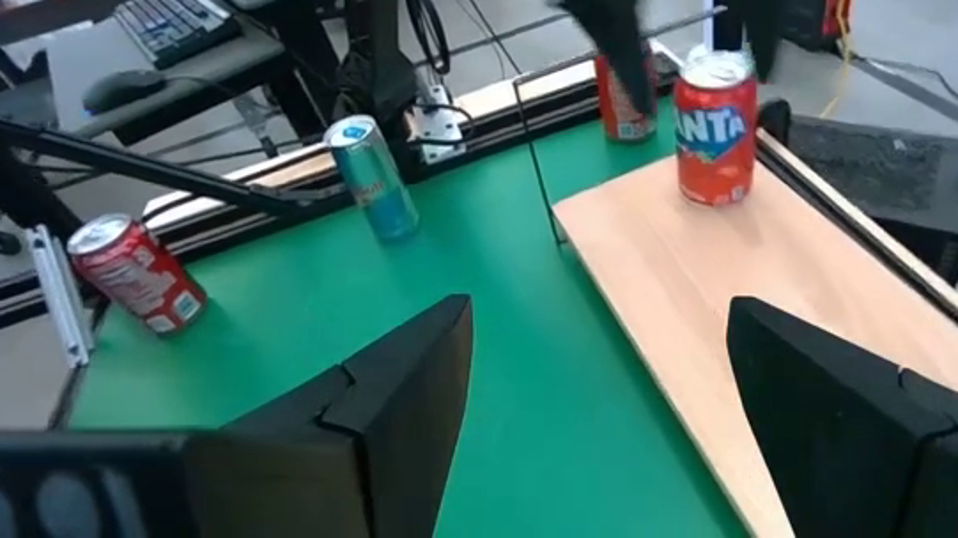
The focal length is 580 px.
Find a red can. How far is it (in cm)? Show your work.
Location: (137, 271)
Endpoints: (86, 223), (186, 323)
Size in the image = √((186 - 86)² + (323 - 223)²) = 141 px
Real size ≈ 13.1 cm
Distance from the camera = focal length · real size / size in the image = 580 · 13.1 / 141 = 53.9 cm
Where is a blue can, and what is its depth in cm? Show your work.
Location: (370, 176)
Endpoints: (345, 119), (400, 240)
Size in the image = √((400 - 345)² + (240 - 119)²) = 133 px
Real size ≈ 14.0 cm
Distance from the camera = focal length · real size / size in the image = 580 · 14.0 / 133 = 61.1 cm
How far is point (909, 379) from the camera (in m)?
0.072
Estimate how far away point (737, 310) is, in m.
0.107
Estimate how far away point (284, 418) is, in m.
0.061
